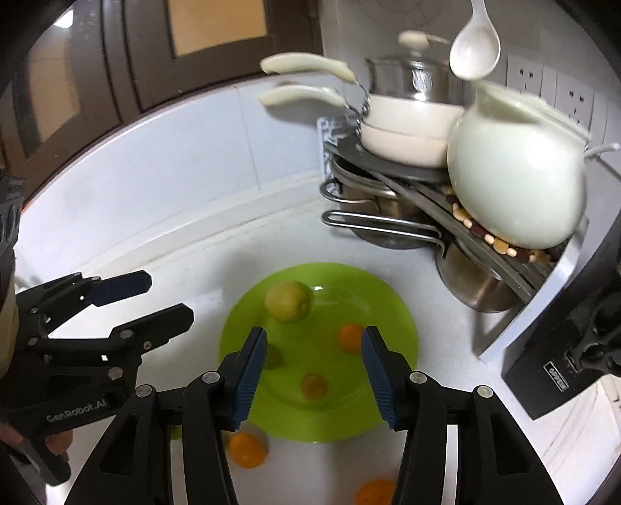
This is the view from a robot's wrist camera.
[request] If the robot collected items in top-down order as shown in the photo, which of the small brownish-orange fruit at (314, 387) or the yellow-green apple would be collected later?
[reply] the small brownish-orange fruit
[request] Which would take more copies to span the length of a table: the yellow-green apple or the small brownish-orange fruit at (314, 387)?
[reply] the small brownish-orange fruit
[request] If the screen darkens row by row starting at the top, which of the small brownish-orange fruit at (314, 387) or the yellow-green apple goes dark first?
[reply] the yellow-green apple
[request] Would the gripper need to open less wide for the small brownish-orange fruit at (314, 387) than for the yellow-green apple?
[reply] yes
